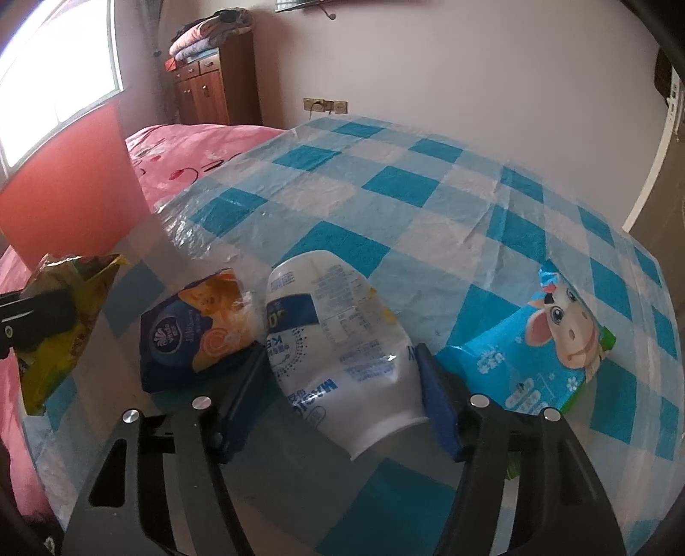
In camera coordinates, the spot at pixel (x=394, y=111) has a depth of 120 cm.
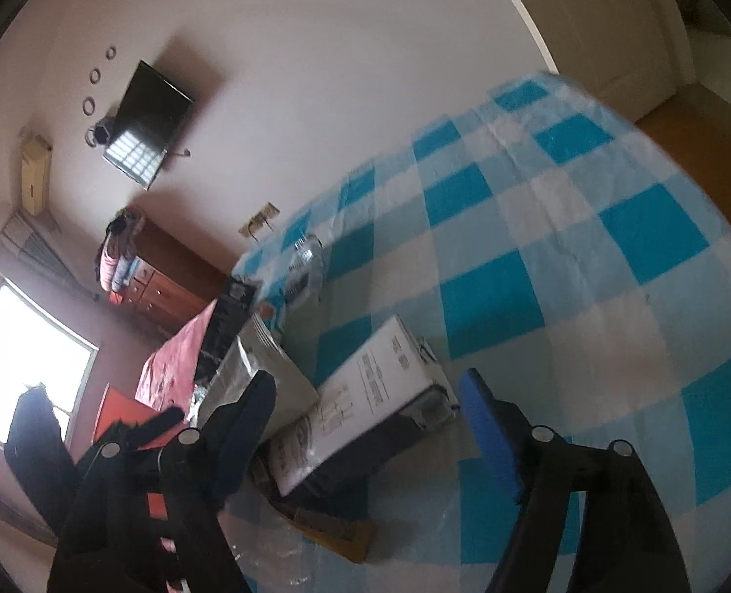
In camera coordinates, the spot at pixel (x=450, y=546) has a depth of 11 cm.
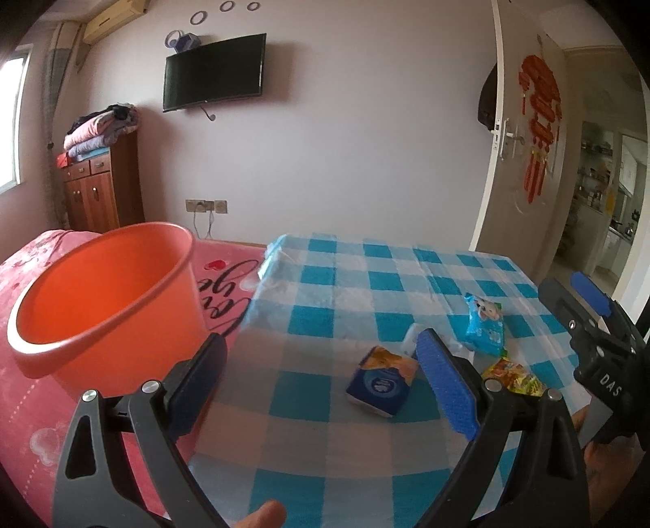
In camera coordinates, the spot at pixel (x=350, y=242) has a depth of 54 cm.
